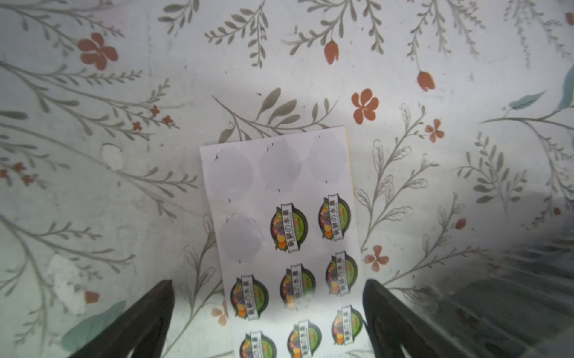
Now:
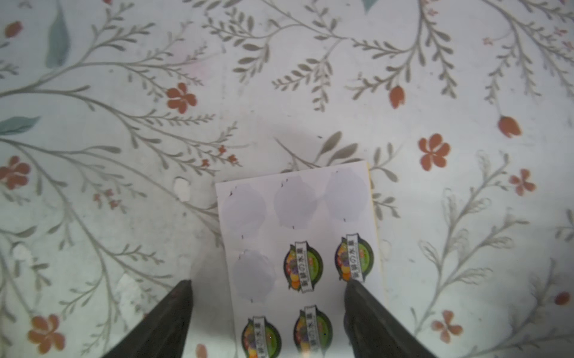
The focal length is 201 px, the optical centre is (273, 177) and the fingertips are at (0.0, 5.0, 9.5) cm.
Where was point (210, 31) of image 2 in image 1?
out of view
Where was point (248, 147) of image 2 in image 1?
[184, 107]
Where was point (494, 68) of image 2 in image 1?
[415, 25]
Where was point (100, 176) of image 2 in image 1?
[3, 148]
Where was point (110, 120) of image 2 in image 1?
[7, 80]
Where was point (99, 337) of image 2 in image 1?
[34, 325]
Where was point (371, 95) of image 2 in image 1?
[307, 51]
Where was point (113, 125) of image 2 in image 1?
[11, 85]
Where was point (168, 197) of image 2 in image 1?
[97, 167]
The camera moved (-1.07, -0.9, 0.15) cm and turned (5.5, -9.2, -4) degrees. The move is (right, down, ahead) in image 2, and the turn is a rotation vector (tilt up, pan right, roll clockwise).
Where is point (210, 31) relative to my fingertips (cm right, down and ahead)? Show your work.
Match in image 1: out of view, so can't triangulate
Depth ≈ 9.3 cm
Right of the camera ≈ -2.9 cm
Down from the camera ≈ -6.4 cm
From the fingertips = (right, down, depth) − fingertips = (-2.9, -6.4, 9.3) − (0.0, 5.0, 9.5) = (-2.9, -11.4, -0.2) cm
Between the fingers? no
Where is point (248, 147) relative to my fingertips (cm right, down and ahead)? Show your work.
Match in image 1: (184, 107)
Lens distortion: small
With the camera's turn undone = (184, 107) rotated by (-5.5, 9.2, 4) degrees = (226, 127)
Parallax in x = 226 − 248 = -22 px
Pixels from centre = 226 − 273 = -47 px
Depth = (focal length × move right − pixels from centre × move ahead) ÷ parallax = (201 × (-1.07) − (-47) × 0.15) ÷ (-22) = (-215.07 − (-7.05)) ÷ (-22) = -208.02 ÷ (-22) = 9.5 cm
Right of the camera = (x − centre x) × depth ÷ focal length = (248 − 273) × 9.5 ÷ 201 = -1.2 cm
Down from the camera = (y − centre y) × depth ÷ focal length = (147 − 177) × 9.5 ÷ 201 = -1.4 cm
From the fingertips = (right, down, depth) − fingertips = (-1.2, -1.4, 9.5) − (0.0, 5.0, 9.5) = (-1.2, -6.4, 0.0) cm
Between the fingers? no
